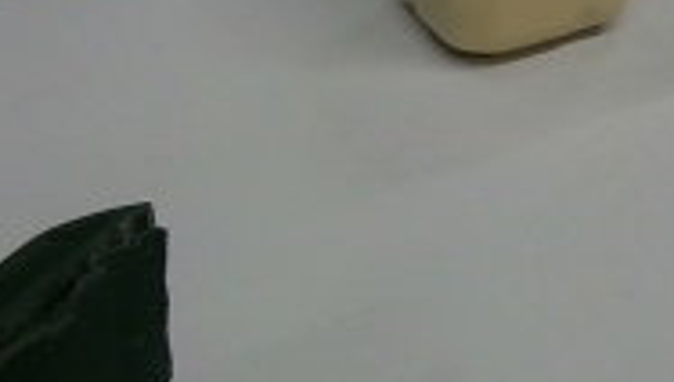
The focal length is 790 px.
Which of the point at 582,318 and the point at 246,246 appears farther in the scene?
the point at 246,246

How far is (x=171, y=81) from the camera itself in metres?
0.321

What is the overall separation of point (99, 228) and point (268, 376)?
0.416 feet

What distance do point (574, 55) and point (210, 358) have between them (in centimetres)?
18.2

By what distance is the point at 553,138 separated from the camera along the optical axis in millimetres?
263

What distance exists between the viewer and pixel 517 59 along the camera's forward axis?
30.3 centimetres

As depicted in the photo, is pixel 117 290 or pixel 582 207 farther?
pixel 582 207

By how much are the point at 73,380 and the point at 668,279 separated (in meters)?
0.178

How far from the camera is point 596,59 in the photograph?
29.6 centimetres

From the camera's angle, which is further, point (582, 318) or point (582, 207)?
point (582, 207)

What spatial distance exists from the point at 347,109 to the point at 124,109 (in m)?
0.086

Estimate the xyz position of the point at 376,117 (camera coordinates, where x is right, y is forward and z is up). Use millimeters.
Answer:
(15, 286, 27)

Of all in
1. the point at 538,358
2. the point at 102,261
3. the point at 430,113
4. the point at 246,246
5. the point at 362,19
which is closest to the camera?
the point at 102,261

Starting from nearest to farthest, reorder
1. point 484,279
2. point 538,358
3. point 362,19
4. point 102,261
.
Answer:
point 102,261
point 538,358
point 484,279
point 362,19

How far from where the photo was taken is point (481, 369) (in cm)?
19.7

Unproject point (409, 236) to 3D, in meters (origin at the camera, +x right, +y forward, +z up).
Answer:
(0.023, 0.238, -0.014)

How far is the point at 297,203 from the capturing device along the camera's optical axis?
0.256 m

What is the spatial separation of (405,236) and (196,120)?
102 mm

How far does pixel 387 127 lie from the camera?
0.280 meters

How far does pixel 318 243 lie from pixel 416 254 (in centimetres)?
3.0

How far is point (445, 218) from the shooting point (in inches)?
9.50

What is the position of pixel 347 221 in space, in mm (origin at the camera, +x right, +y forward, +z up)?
(4, 246, -10)

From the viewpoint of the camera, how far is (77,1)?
0.382m
